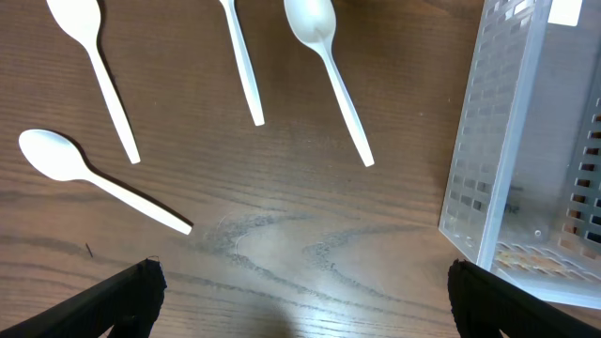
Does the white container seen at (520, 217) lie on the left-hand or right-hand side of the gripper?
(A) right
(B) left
A
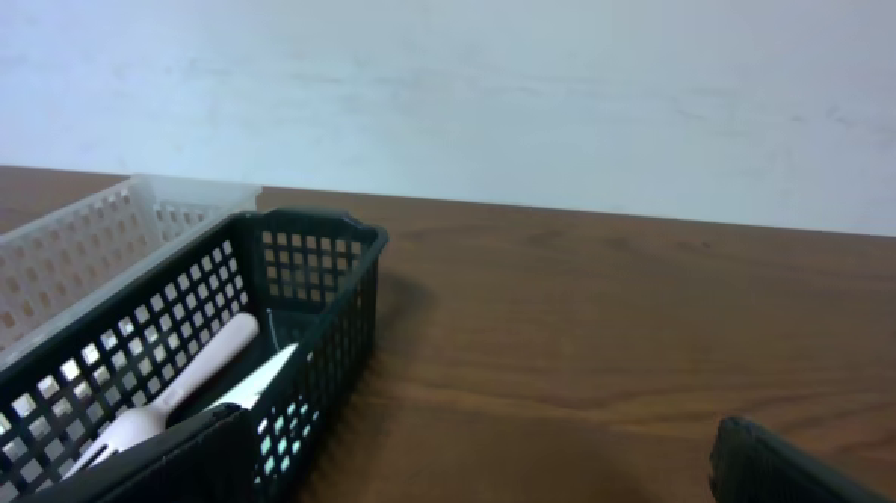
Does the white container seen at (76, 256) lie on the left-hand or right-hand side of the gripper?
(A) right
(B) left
B
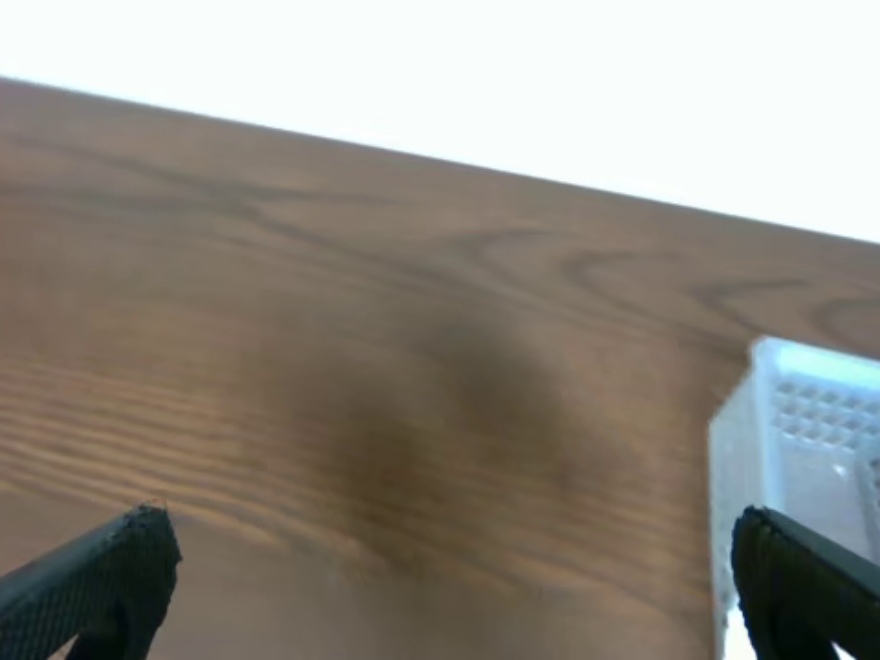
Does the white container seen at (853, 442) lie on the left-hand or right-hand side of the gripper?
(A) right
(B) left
A
